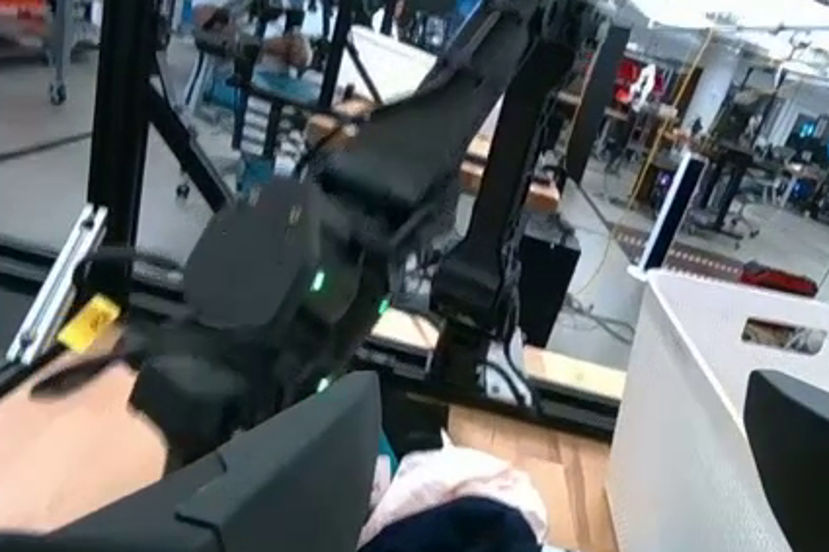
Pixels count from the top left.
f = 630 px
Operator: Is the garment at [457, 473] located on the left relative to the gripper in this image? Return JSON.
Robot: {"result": true}
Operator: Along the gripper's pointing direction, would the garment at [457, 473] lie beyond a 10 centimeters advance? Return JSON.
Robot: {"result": true}
